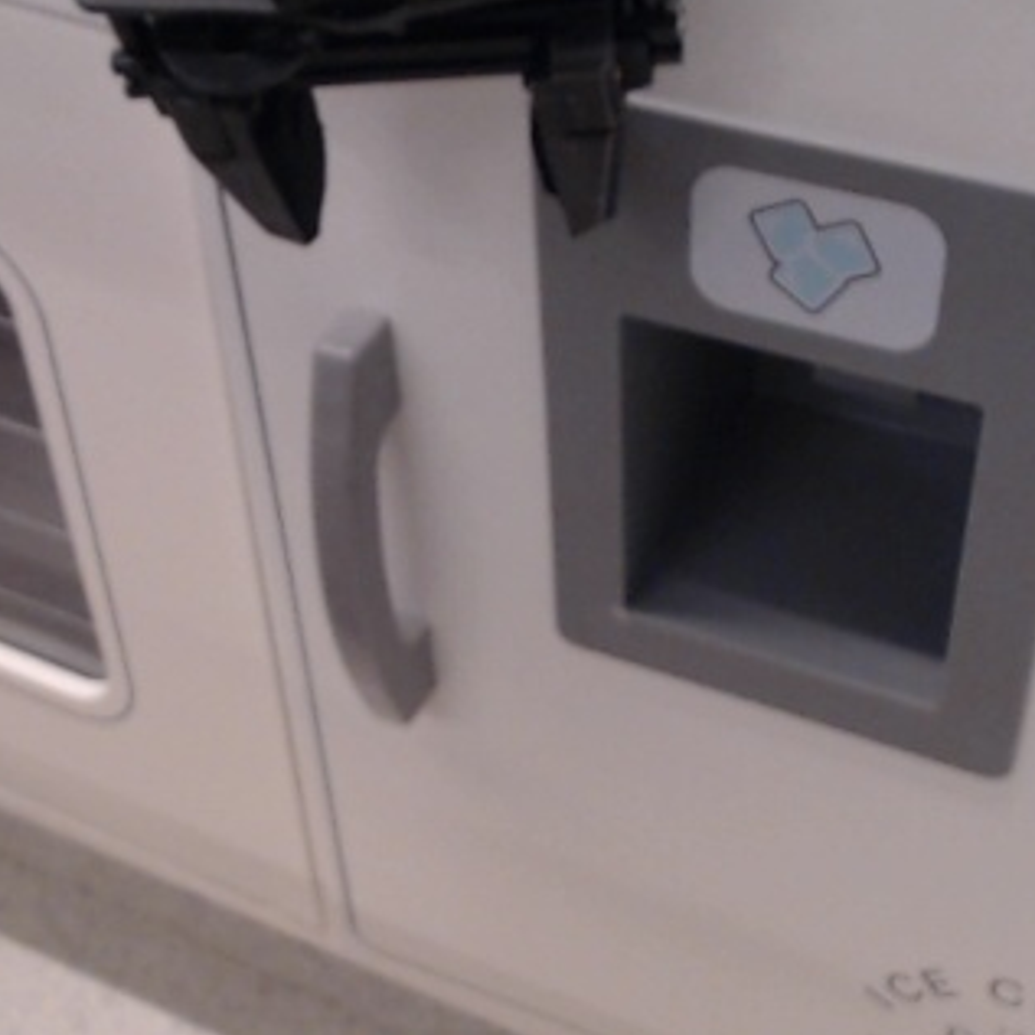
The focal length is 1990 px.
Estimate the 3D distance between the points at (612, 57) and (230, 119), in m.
0.07
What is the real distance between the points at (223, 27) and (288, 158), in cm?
3.1
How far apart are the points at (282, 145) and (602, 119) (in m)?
0.07
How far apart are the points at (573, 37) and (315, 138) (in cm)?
7.8
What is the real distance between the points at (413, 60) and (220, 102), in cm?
3.5
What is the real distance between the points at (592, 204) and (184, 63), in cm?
7.7
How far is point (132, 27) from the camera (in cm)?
34.9
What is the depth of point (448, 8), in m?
0.32
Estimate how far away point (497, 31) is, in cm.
34.2
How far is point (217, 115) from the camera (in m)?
0.35
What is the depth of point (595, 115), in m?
0.34
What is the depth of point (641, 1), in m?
0.33
